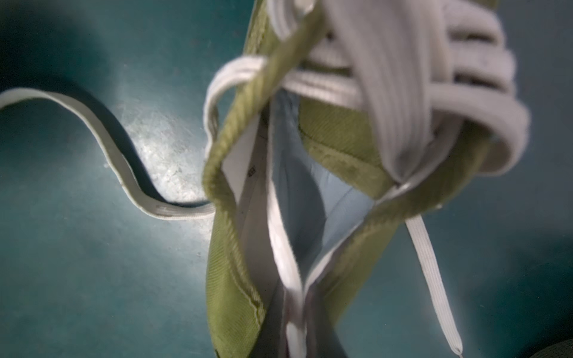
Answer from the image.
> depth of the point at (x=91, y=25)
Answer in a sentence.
The camera sees the point at (x=91, y=25) at a depth of 0.113 meters.
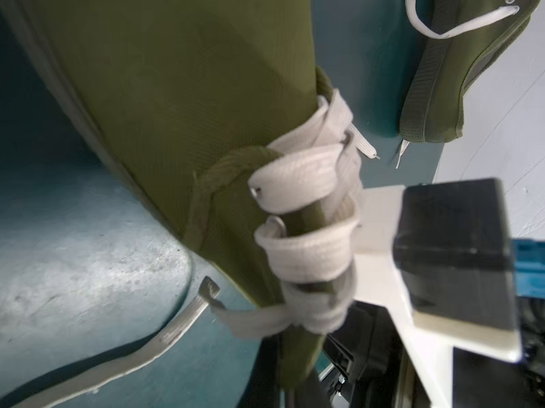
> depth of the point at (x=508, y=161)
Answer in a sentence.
The camera sees the point at (x=508, y=161) at a depth of 0.451 meters.
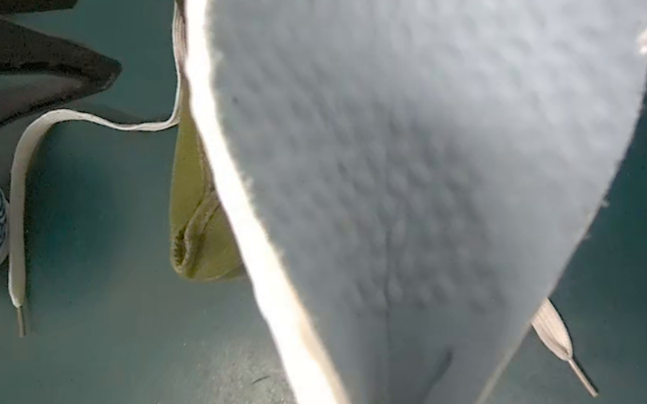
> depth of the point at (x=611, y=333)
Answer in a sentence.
The camera sees the point at (x=611, y=333) at a depth of 0.233 meters.
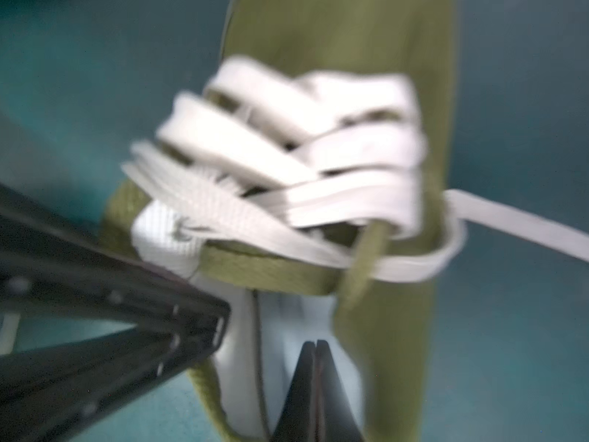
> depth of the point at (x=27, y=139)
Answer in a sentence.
The camera sees the point at (x=27, y=139) at a depth of 0.158 meters.
